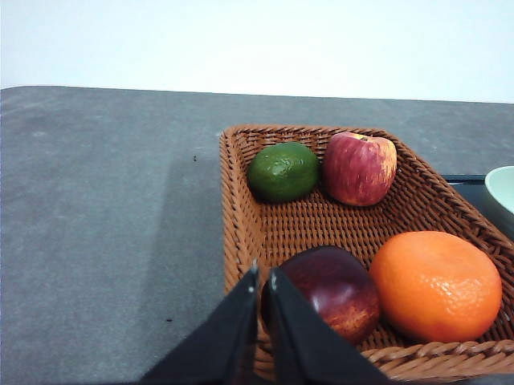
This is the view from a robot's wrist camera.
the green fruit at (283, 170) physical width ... 73 mm
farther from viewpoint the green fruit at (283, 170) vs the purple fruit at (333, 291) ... the green fruit
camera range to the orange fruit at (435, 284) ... 211 mm
